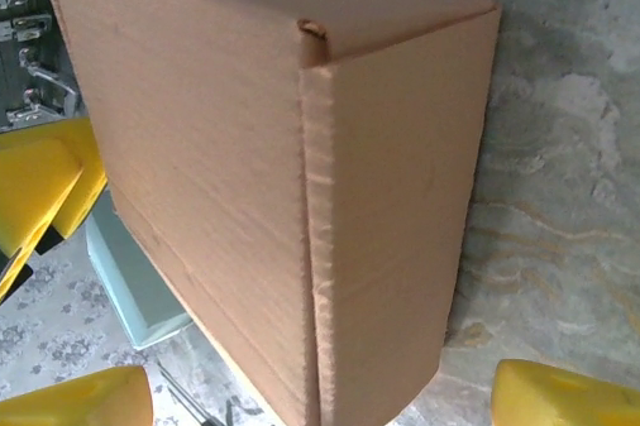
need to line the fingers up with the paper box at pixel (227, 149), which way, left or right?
Left

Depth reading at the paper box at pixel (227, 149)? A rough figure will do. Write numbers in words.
Ten centimetres

